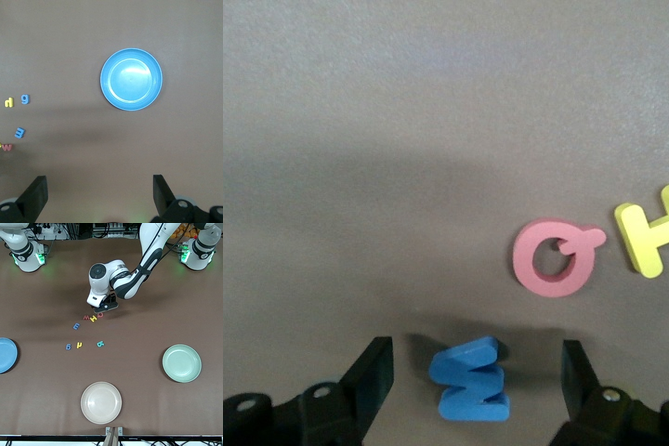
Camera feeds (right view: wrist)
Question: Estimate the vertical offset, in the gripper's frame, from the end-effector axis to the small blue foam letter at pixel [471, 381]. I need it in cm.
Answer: To line the gripper up with the small blue foam letter at pixel [471, 381] in its own frame, it must move 0.4 centimetres down.

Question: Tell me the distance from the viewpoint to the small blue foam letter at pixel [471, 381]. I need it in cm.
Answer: The distance between the camera and the small blue foam letter at pixel [471, 381] comes out to 15.5 centimetres.

